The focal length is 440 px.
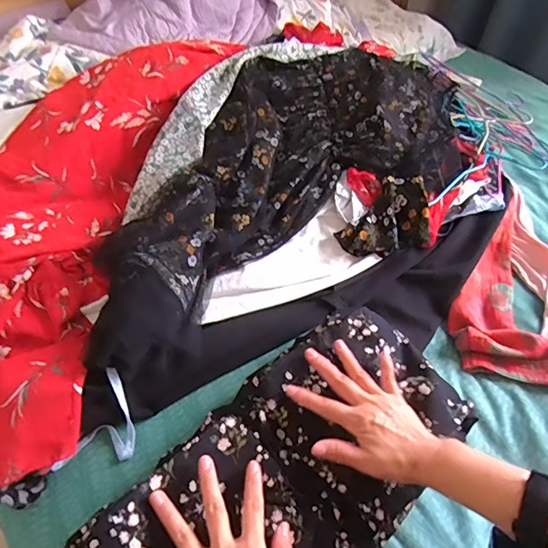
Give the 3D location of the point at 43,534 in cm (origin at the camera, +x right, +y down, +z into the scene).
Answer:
(-25.4, 28.7, 48.9)

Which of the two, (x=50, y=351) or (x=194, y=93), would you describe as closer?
(x=50, y=351)

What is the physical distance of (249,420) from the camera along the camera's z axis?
0.50m

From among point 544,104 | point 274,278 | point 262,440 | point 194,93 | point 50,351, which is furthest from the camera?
point 544,104

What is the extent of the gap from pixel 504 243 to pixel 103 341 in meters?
0.66

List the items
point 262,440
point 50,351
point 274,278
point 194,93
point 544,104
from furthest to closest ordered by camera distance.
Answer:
1. point 544,104
2. point 194,93
3. point 274,278
4. point 50,351
5. point 262,440

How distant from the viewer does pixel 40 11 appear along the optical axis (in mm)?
915

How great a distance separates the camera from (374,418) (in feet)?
1.52

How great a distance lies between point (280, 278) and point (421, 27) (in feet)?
3.08

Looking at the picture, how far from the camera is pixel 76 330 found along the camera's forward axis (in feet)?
1.90

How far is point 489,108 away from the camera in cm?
101.7

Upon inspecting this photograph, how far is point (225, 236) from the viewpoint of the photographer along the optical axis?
65.9 cm

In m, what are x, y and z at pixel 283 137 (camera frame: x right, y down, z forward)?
(0.016, -0.240, 0.783)

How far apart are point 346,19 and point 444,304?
798 mm

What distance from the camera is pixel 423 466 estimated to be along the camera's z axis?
42.8 centimetres

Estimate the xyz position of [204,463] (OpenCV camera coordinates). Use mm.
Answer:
(-70, 190, 446)

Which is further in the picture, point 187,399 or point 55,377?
point 187,399

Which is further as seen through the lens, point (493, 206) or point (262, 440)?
point (493, 206)

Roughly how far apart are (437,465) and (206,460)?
0.23 meters

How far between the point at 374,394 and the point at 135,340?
0.934ft

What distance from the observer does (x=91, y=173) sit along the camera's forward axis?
736 mm

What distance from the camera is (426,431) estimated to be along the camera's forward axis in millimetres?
461

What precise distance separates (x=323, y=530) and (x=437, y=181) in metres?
0.56
